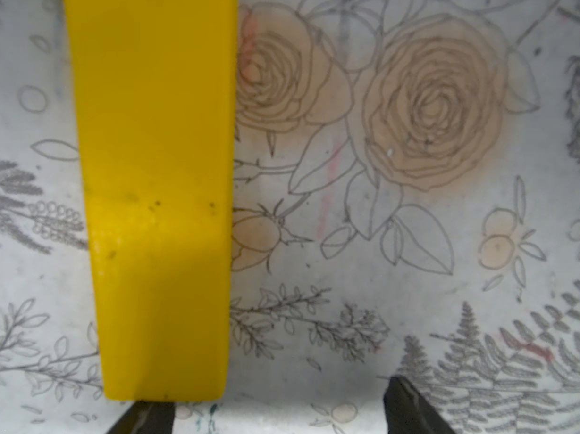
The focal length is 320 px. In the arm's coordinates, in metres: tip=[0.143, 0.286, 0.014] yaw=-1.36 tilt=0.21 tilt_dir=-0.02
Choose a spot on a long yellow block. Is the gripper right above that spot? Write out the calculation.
Long yellow block: at (150, 7)
Where the gripper would land: (281, 383)
Offset right in the picture ≈ -0.024 m
Offset up in the picture ≈ 0.091 m
Picture right, in the arm's axes = (cos(yaw), sin(yaw)) = (cos(-1.36), sin(-1.36)) = (0.209, -0.978)
Picture up, in the arm's axes = (-sin(yaw), cos(yaw)) = (0.978, 0.209)
Move = offset right × picture right + offset up × picture up = -0.024 × (0.209, -0.978) + 0.091 × (0.978, 0.209) = (0.084, 0.042) m
Target = tip + move = (0.143, 0.286) + (0.084, 0.042) = (0.227, 0.328) m
Length of the move = √(0.084² + 0.042²) = 0.094 m
Lined up (within 0.02 m)? 0.094 ≥ 0.02, so no
